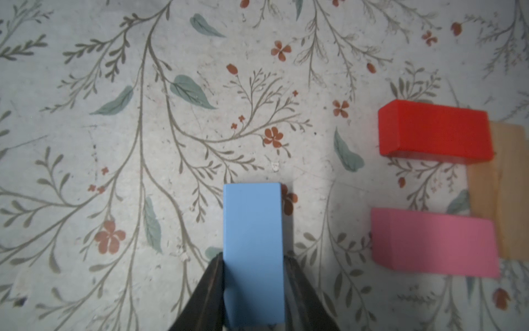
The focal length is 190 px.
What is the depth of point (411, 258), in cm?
9.5
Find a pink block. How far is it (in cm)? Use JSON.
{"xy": [421, 242], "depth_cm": 9.6}
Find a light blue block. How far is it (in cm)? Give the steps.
Pixel: (254, 286)
Opposite edges: (223, 256), (282, 254)
Size in pixels = sqrt((282 - 223)**2 + (256 - 254)**2) = 59 px
True size ~ 2.8 cm
Depth = focal length * true size / size in pixels = 190 * 2.8 / 59 = 9.0 cm
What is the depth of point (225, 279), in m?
0.086
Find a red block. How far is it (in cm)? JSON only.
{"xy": [423, 131], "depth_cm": 10.8}
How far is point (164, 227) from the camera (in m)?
0.101
